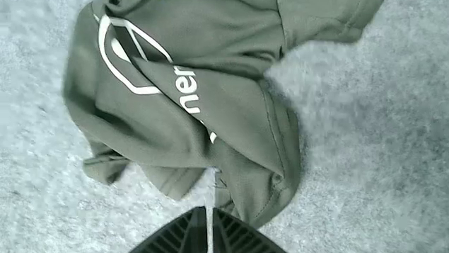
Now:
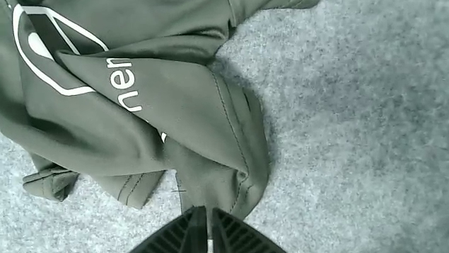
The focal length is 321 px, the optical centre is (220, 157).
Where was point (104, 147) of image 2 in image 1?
[159, 141]
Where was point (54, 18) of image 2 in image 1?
[131, 30]
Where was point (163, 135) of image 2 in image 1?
[213, 135]
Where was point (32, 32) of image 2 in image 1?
[115, 40]
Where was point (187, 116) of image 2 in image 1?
[236, 122]
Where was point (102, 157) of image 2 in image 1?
[156, 150]
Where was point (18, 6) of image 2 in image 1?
[105, 17]
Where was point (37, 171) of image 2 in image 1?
[92, 156]
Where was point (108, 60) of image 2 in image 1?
[175, 67]
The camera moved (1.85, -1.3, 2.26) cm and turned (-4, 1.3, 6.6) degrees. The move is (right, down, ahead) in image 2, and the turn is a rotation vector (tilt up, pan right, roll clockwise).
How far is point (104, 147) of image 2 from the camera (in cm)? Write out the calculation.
Same point in image 1: (159, 141)
Lens distortion: small
Without the rotation = (159, 141) rotated by (4, -1.3, -6.6) degrees = (148, 126)
Disparity in x = 148 - 104 = 44 px
Pixels from centre = 148 - 220 = -72 px
Depth = (focal length * move right - pixels from centre * move ahead) / disparity = (321 * 1.85 - (-72) * 2.26) / 44 = (593.85 - (-162.72)) / 44 = 756.57 / 44 = 17.2 cm
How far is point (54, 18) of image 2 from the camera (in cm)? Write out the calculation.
Same point in image 1: (131, 30)
Lens distortion: small
Without the rotation = (131, 30) rotated by (4, -1.3, -6.6) degrees = (104, 14)
Disparity in x = 104 - 54 = 50 px
Pixels from centre = 104 - 220 = -116 px
Depth = (focal length * move right - pixels from centre * move ahead) / disparity = (321 * 1.85 - (-116) * 2.26) / 50 = (593.85 - (-262.16)) / 50 = 856.01 / 50 = 17.1 cm
